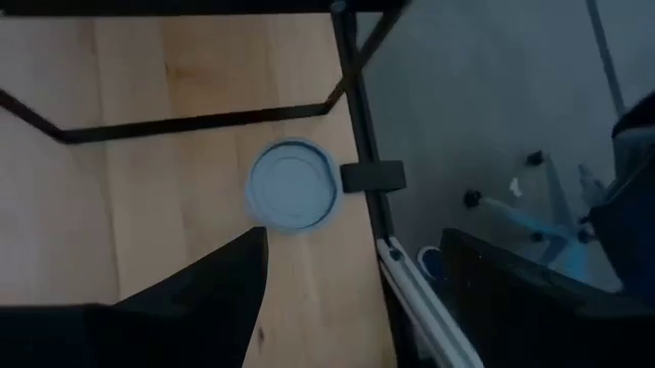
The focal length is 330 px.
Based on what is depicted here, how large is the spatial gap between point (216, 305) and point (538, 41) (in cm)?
204.6

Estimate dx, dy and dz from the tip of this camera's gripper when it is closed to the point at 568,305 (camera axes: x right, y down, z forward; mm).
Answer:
(33, 2, -51)

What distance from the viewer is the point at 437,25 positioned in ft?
4.759

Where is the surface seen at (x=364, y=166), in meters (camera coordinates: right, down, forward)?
(0.032, -0.020, 0.301)

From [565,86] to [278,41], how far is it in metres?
1.865

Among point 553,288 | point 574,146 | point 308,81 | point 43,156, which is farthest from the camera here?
point 574,146

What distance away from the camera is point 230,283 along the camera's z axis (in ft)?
0.240

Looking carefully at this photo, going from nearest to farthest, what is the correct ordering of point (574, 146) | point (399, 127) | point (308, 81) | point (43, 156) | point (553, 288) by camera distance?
point (553, 288) < point (43, 156) < point (308, 81) < point (399, 127) < point (574, 146)

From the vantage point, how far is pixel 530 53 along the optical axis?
1609 mm

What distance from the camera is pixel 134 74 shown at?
264 mm

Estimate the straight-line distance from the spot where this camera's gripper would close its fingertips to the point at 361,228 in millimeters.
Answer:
196

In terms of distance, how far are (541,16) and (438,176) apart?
1.098 meters

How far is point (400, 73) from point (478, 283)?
4.535 ft

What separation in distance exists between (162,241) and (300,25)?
0.230 meters

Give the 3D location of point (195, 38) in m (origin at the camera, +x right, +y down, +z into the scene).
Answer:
(-0.115, -0.129, 0.283)

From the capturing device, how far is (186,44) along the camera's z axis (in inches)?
11.02

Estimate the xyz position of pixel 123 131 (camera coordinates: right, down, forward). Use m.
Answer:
(-0.160, -0.044, 0.254)

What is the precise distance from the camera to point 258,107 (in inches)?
11.45

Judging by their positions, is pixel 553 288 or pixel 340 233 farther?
pixel 340 233

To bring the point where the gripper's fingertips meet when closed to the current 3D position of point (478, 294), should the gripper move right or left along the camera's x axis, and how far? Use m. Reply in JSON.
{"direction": "right", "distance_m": 0.028}

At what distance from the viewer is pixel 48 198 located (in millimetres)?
233

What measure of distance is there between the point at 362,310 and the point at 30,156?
0.282 m

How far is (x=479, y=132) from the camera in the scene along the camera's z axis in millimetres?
1439

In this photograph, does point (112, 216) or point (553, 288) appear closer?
point (553, 288)

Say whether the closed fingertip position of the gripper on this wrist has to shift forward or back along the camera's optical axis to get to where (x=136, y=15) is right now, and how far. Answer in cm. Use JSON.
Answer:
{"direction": "forward", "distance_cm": 3.1}

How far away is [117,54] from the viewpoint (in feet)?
0.861

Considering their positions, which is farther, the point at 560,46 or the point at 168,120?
the point at 560,46
